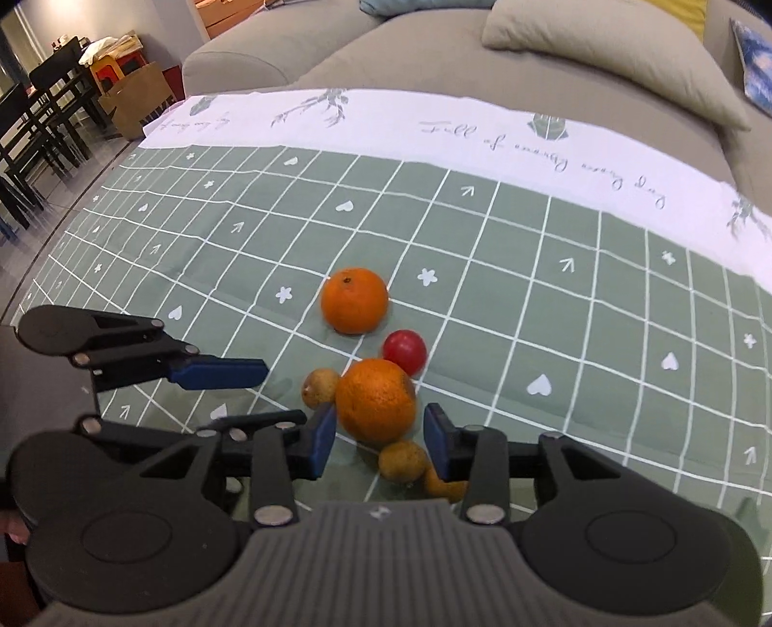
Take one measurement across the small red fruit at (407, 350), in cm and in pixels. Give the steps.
Actual size ≈ 2.7 cm
Edge pixels: (387, 337), (425, 362)
Apparent size = √((425 - 387)² + (362 - 337)²) = 45 px
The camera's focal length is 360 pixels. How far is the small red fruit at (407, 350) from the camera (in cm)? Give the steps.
Distance = focal length · actual size / apparent size = 360 · 2.7 / 45 = 21.6 cm
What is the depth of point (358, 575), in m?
0.041
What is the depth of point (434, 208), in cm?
28.8
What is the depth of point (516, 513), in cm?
17.1
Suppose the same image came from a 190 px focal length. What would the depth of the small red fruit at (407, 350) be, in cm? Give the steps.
Distance = focal length · actual size / apparent size = 190 · 2.7 / 45 = 11.4 cm
